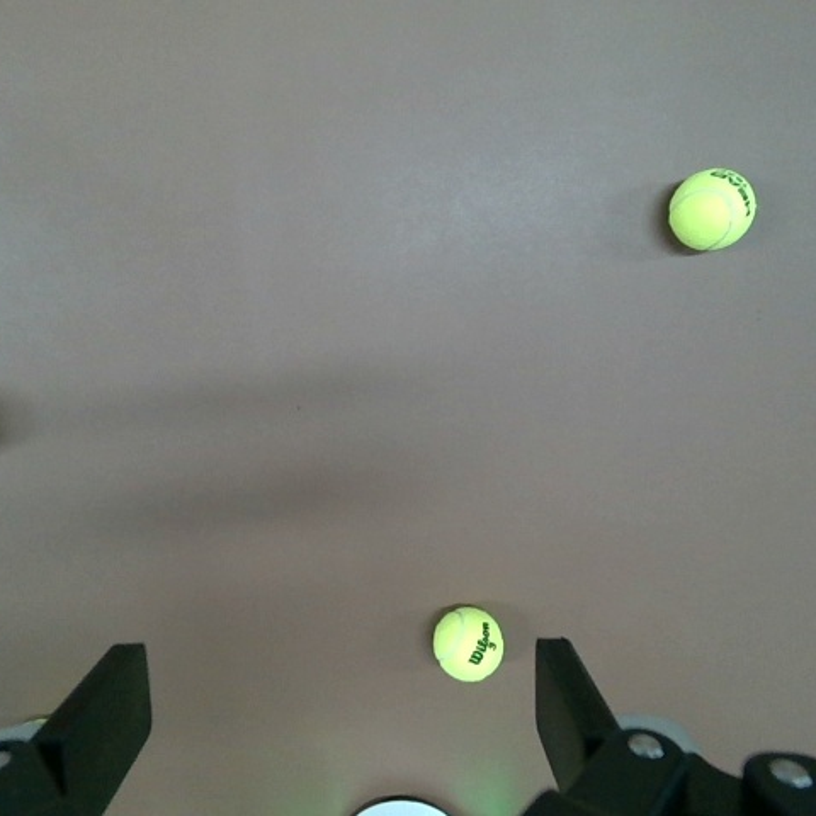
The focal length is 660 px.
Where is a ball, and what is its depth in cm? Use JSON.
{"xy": [713, 204], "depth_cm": 53.6}
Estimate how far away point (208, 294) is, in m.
0.612
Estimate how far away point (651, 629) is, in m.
0.674
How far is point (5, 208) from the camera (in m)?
0.598
